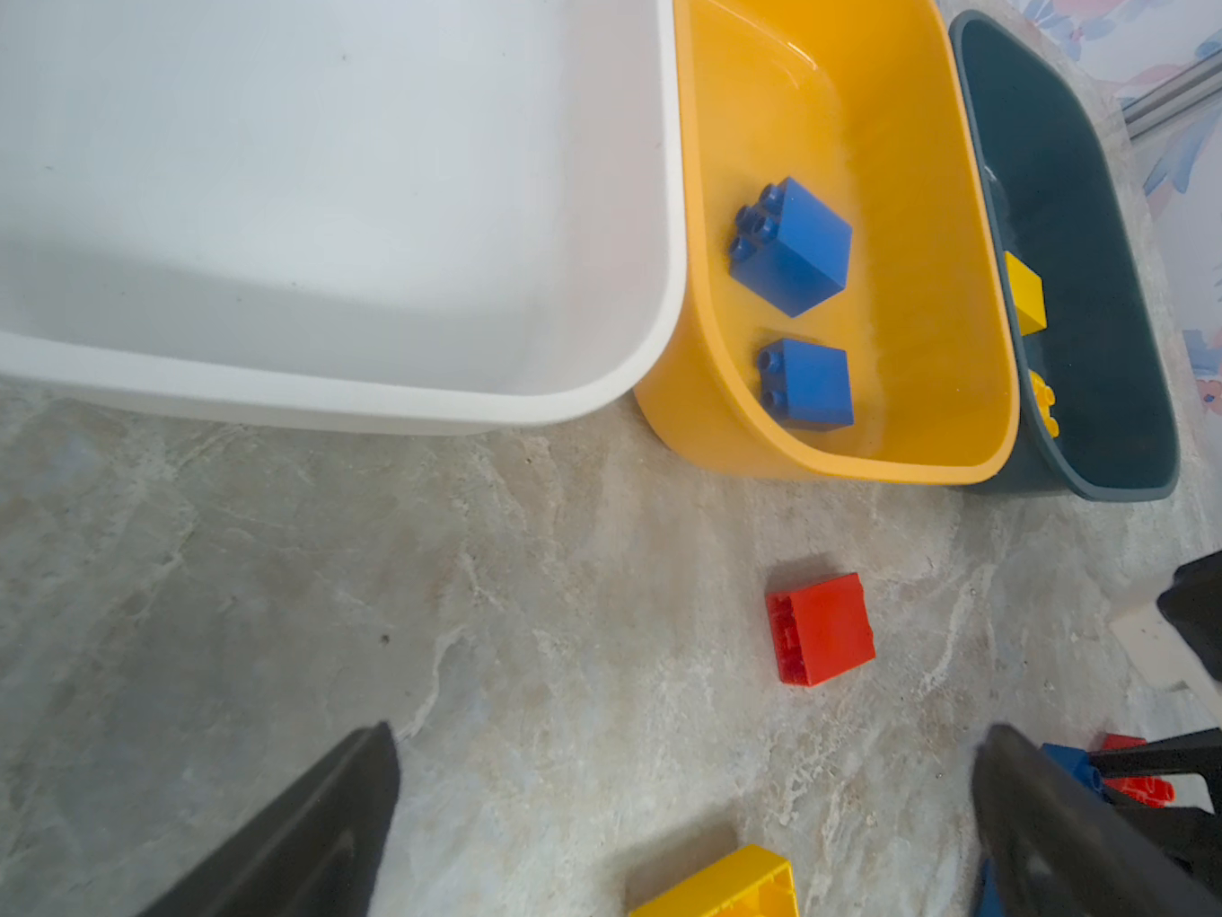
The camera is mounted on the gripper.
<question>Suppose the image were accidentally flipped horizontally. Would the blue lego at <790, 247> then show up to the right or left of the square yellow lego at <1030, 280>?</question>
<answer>right</answer>
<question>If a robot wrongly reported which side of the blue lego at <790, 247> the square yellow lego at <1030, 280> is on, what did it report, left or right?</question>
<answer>left</answer>
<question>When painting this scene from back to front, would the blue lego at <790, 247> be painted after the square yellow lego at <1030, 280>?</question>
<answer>yes</answer>
